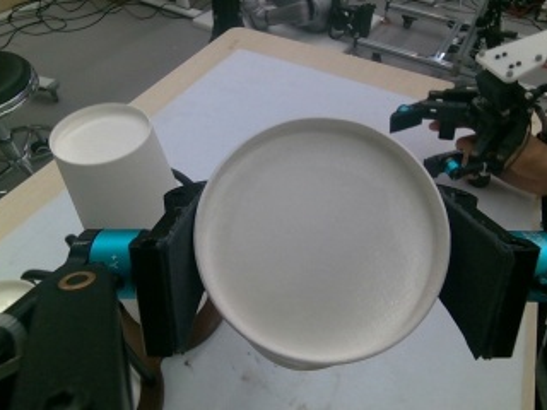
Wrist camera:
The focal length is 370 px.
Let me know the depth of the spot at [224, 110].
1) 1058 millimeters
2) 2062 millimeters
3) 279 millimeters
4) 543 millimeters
4
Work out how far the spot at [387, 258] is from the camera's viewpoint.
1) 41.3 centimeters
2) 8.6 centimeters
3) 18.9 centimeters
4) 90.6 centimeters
2
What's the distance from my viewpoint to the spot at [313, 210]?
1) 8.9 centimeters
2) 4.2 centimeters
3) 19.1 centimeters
1
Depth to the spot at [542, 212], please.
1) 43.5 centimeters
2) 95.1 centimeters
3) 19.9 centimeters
1
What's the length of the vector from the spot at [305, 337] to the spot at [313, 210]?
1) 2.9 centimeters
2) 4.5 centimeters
1
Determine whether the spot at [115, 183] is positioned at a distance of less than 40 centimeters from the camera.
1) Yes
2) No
1
